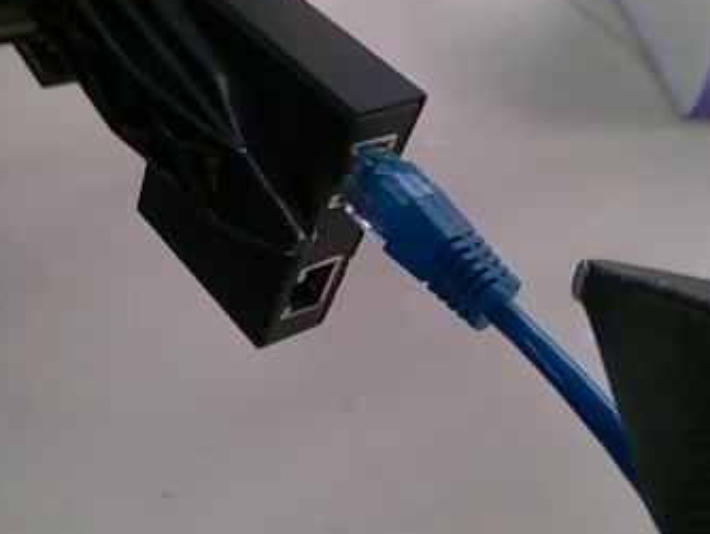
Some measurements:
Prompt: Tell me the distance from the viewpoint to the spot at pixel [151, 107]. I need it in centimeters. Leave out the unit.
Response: 14.3

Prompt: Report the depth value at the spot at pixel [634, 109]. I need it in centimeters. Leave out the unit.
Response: 36.7

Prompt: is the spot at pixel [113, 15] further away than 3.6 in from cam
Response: Yep

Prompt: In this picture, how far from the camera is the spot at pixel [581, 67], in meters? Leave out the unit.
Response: 0.381

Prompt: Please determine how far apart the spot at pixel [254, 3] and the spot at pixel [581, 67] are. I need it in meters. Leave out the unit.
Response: 0.266

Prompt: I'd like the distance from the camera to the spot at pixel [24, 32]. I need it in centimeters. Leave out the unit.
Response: 15.5

